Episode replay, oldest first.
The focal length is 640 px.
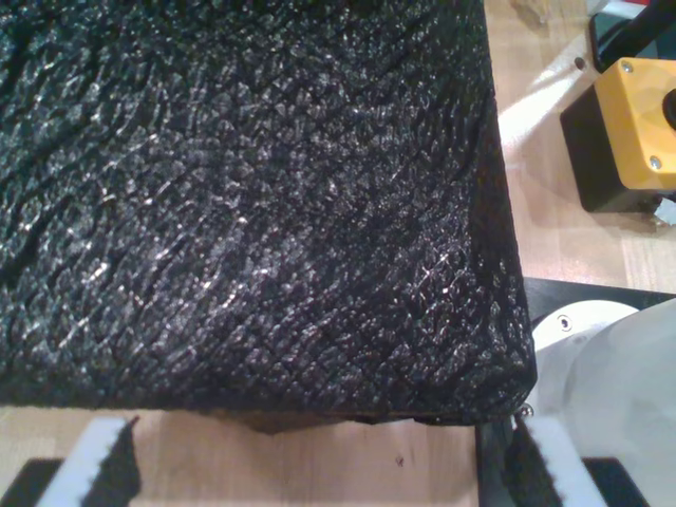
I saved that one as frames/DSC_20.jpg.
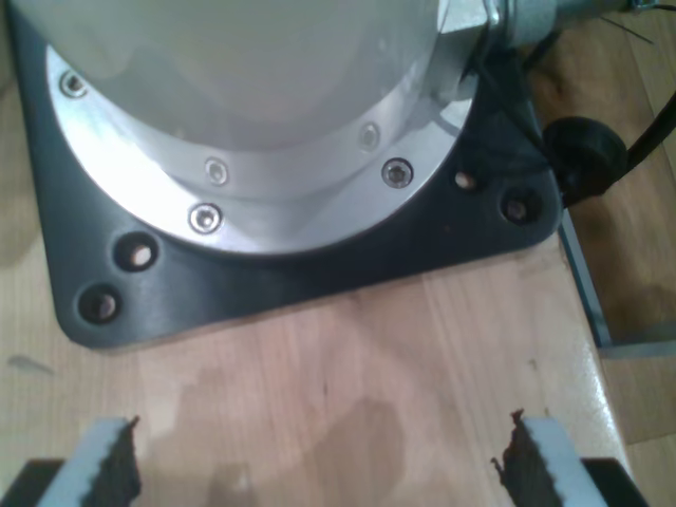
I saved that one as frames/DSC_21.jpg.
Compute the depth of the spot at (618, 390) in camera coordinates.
about 37.8 in
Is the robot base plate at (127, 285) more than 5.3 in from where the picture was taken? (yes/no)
yes
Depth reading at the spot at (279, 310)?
about 7.4 in
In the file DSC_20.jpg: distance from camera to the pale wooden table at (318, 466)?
about 11.8 in
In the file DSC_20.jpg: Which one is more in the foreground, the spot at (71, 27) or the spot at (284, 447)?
the spot at (71, 27)
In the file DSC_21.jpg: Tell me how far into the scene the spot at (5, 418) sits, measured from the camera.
about 7.2 in
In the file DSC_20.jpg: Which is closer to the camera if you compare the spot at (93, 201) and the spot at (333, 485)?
the spot at (93, 201)
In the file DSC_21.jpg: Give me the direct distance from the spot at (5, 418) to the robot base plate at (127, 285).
about 2.0 in
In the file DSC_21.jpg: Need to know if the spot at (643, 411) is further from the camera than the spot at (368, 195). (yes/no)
yes
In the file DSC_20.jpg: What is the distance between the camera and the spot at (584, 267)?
about 14.5 in
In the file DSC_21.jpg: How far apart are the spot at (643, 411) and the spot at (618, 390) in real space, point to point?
about 1.8 in
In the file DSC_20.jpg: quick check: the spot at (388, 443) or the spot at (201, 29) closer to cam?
the spot at (201, 29)
